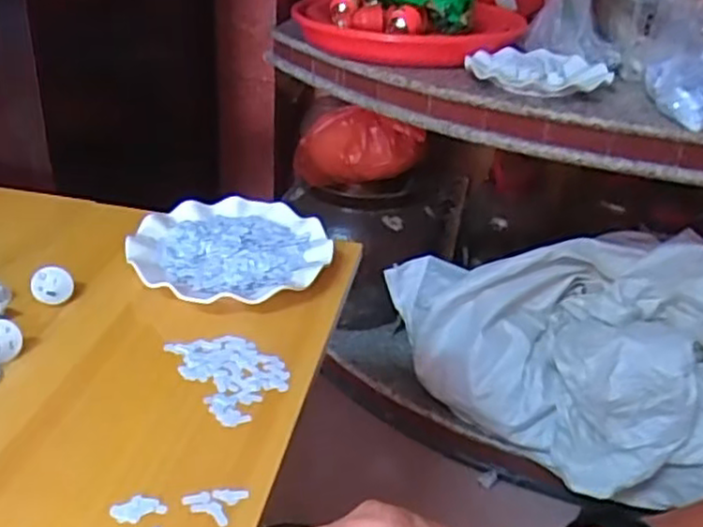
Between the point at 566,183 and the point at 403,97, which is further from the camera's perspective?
the point at 566,183

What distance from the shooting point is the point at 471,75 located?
93.7cm

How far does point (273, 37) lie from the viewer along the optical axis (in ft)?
3.894

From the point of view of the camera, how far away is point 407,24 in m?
1.013

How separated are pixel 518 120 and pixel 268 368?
498 millimetres

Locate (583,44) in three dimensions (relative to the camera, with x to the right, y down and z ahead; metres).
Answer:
(0.326, -0.309, 1.011)

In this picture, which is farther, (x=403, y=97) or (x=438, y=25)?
(x=438, y=25)

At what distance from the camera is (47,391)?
50.1cm

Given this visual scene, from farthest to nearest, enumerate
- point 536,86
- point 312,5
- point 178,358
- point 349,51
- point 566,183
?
point 566,183
point 312,5
point 349,51
point 536,86
point 178,358

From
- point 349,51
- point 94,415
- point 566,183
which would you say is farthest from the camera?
point 566,183

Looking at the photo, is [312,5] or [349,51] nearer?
[349,51]

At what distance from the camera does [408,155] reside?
1199 mm

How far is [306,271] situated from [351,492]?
793 mm

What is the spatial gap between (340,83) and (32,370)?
67.6 centimetres

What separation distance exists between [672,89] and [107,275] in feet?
2.183

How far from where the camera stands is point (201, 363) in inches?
21.14

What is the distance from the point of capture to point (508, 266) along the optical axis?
1079 millimetres

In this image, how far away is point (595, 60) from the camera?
0.981 meters

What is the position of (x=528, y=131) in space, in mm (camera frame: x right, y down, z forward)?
(215, -161, 876)

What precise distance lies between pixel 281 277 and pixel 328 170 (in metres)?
0.604

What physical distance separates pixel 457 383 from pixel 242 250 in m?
0.527

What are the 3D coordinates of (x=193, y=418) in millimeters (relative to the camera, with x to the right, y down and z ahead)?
(-108, 106, 486)

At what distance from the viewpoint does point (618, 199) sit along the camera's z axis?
49.73 inches
